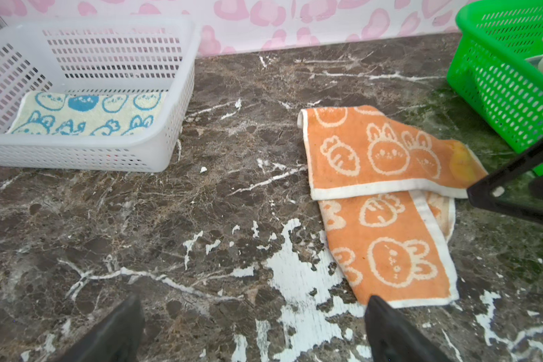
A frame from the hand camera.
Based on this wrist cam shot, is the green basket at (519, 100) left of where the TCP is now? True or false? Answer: False.
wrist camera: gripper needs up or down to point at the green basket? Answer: Up.
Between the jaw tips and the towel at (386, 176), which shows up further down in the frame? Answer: The jaw tips.
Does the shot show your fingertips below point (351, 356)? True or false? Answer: False.
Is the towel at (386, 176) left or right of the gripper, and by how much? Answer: Right: 16.7 cm.
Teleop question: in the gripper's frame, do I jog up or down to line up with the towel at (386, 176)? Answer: Down.
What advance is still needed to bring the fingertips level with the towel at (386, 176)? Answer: Roughly 18.6 cm.
